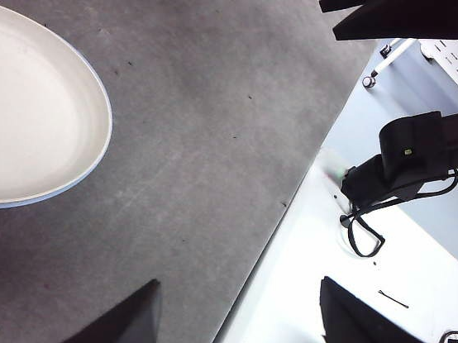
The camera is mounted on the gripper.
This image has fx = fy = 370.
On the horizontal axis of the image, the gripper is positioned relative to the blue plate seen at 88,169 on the right.
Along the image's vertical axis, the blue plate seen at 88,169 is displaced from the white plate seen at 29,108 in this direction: down.
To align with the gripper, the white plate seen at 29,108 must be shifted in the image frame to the right.
